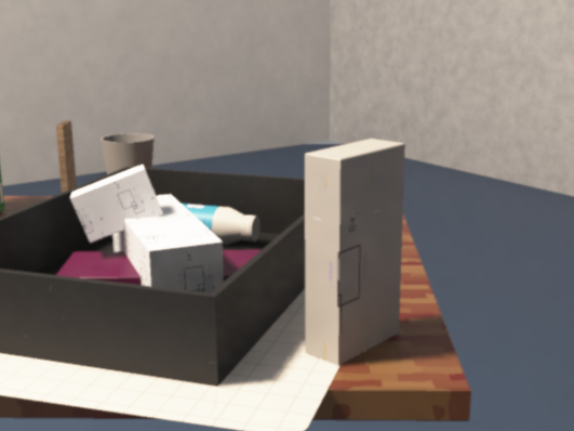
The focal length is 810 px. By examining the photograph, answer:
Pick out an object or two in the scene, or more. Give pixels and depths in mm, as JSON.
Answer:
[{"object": "box", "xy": [173, 249], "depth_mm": 746}]

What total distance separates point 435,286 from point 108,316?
221.7 cm

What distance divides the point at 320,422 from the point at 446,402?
1.31 m

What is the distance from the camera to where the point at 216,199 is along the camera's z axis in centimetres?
103.3

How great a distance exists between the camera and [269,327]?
74.0 cm

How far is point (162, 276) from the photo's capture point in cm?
74.8

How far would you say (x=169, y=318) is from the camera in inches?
24.81

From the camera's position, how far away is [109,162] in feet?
3.76

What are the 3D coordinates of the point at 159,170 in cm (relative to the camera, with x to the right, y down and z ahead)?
(-16.5, -5.8, 104.9)

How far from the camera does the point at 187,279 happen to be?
2.488 feet

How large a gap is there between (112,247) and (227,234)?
0.459 feet

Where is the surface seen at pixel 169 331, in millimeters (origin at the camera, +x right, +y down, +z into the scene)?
(-92, 91, 633)

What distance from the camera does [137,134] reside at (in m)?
1.20

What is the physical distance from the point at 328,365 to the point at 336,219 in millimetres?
125

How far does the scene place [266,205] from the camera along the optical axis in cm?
101.2
